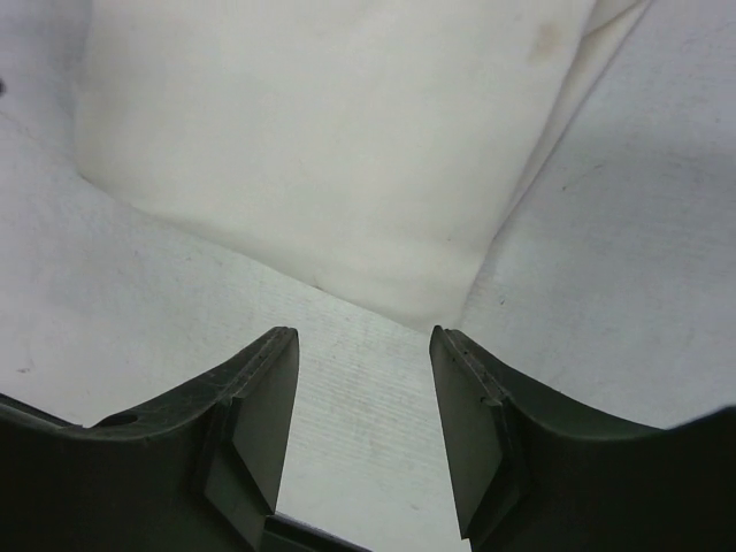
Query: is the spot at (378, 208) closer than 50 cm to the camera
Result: yes
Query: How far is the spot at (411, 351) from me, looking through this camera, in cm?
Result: Looks like 28.3 cm.
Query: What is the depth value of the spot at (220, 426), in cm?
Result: The depth is 7.6 cm.
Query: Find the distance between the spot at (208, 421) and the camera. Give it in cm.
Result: Maybe 7.3 cm.
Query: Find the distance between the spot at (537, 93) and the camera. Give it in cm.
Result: That's 22.0 cm.
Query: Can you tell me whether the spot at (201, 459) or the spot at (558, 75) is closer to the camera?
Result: Going with the spot at (201, 459).
